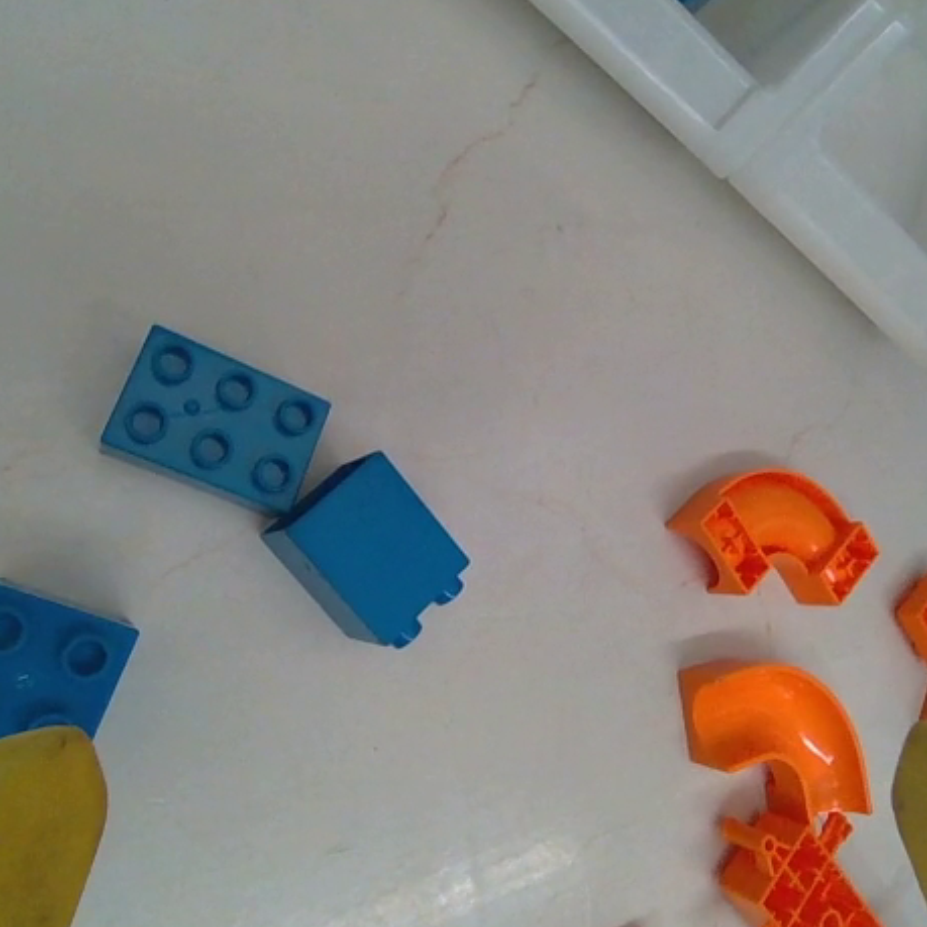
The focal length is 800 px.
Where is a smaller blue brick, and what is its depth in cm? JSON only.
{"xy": [364, 544], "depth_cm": 19.6}
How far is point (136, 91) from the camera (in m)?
0.213
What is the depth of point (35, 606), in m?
0.157
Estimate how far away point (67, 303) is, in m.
0.200
